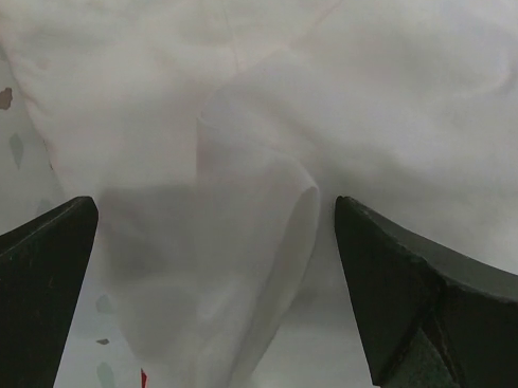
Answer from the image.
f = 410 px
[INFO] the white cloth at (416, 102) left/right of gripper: Right
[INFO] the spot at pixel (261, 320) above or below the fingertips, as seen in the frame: Below
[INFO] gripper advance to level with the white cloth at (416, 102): 27 mm
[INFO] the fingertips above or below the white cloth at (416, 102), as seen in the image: Below
